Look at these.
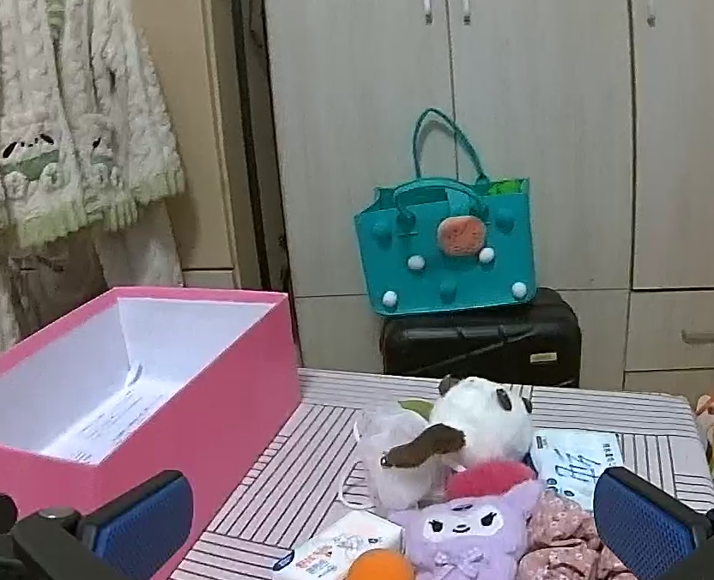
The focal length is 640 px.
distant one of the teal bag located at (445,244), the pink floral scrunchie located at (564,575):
The teal bag.
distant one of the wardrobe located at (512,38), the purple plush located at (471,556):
The wardrobe.
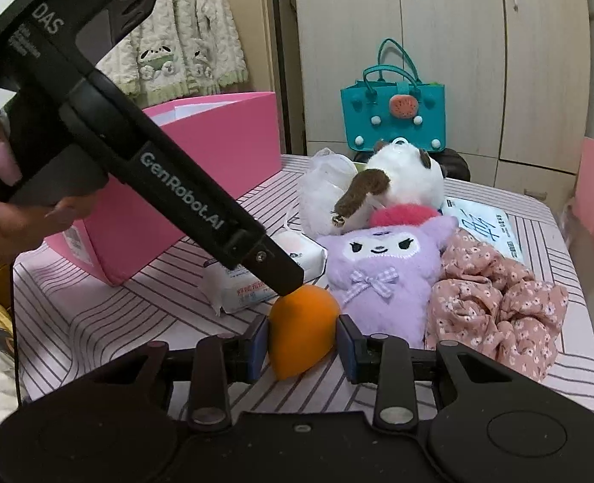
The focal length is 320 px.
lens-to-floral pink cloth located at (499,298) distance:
6.0 in.
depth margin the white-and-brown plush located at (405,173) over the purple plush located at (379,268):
2.7 in.
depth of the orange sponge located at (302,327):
5.4 in.
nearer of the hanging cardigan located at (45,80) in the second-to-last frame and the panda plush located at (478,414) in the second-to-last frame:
The panda plush.
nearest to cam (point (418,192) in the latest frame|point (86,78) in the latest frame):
Point (86,78) in the latest frame.
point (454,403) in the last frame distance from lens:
2.4 in.
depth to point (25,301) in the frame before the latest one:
60.0 in.
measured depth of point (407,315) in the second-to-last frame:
43.7 in.
